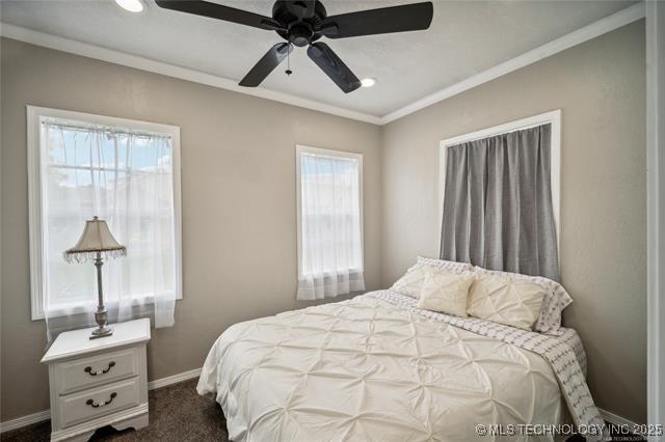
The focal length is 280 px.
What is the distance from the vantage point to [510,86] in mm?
2508

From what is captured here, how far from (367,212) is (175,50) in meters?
2.65

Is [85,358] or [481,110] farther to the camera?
[481,110]

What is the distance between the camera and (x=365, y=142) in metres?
3.77

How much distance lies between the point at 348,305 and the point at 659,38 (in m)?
2.38

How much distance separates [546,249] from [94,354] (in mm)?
3419

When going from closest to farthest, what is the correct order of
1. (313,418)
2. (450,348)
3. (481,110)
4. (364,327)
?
(313,418) < (450,348) < (364,327) < (481,110)

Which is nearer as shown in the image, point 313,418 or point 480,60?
point 313,418

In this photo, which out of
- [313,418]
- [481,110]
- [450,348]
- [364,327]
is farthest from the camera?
[481,110]

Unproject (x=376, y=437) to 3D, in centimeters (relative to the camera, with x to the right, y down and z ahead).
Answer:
(17, 83, 107)

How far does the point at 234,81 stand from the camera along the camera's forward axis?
2.77 m

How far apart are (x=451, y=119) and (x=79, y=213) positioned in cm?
349

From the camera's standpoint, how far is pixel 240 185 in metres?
2.85

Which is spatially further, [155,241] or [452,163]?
[452,163]

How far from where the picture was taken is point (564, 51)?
2168 mm

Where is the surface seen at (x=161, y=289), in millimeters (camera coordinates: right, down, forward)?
(-1471, 595, 2414)

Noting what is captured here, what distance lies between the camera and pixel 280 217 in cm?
309

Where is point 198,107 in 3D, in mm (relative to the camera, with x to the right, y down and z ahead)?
(-1257, -1071, 2641)

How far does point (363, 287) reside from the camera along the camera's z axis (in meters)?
3.65

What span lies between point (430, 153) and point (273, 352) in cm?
268

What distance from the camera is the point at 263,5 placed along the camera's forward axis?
1.77m

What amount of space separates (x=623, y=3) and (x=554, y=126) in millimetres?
781

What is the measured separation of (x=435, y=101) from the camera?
315 cm
